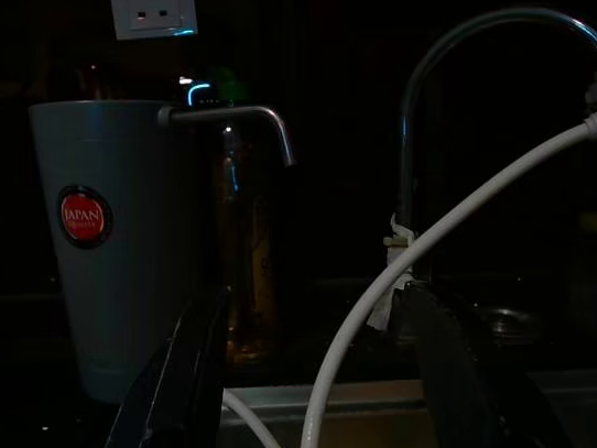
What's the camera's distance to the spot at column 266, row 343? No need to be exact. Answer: I'd say 17 in.
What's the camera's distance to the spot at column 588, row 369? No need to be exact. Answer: I'd say 16 in.
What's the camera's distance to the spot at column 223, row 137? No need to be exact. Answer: I'd say 15 in.
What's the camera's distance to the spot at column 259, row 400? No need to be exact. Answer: I'd say 15 in.
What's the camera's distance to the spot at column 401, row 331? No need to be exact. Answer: I'd say 17 in.
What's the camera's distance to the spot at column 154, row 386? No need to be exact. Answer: I'd say 3 in.
